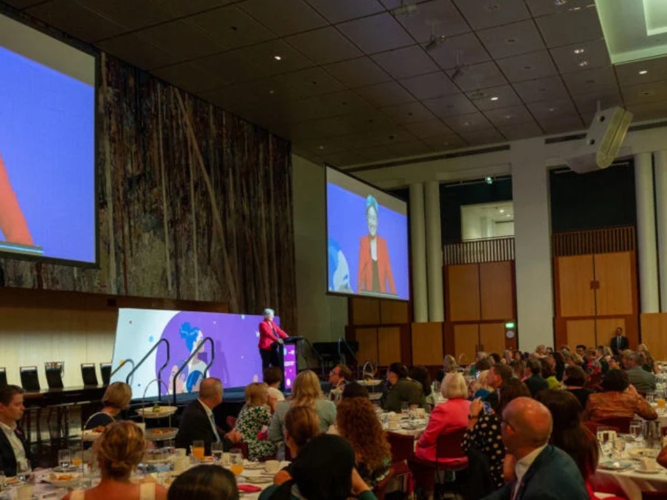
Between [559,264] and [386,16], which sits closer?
[386,16]

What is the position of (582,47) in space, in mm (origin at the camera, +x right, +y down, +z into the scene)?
(3979, -3238, 12502)

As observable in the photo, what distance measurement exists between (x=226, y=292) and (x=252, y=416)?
8315 millimetres

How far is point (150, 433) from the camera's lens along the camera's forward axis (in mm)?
4811

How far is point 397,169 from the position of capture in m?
20.3

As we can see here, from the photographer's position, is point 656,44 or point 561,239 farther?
point 561,239

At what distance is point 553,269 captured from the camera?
1866 cm

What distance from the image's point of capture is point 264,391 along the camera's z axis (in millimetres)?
5953

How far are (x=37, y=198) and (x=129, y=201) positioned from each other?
2.86 meters

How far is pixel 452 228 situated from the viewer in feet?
67.1

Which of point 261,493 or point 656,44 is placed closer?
point 261,493

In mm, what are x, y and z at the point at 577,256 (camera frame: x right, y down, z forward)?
(5746, 157, 18426)

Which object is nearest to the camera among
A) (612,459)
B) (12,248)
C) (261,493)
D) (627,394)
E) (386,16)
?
(261,493)

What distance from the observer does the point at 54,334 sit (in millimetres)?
11610

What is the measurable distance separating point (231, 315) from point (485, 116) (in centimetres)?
691

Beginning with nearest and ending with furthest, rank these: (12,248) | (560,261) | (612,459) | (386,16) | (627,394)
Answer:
(612,459), (627,394), (12,248), (386,16), (560,261)

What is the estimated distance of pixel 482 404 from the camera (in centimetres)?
562

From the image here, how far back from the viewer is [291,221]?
16.5 m

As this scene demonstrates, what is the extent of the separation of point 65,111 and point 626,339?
1315 centimetres

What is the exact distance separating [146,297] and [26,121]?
186 inches

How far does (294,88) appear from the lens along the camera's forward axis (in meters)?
13.7

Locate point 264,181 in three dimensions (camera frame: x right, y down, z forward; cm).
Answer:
(-139, -138, 1564)

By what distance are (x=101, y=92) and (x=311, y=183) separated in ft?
28.8
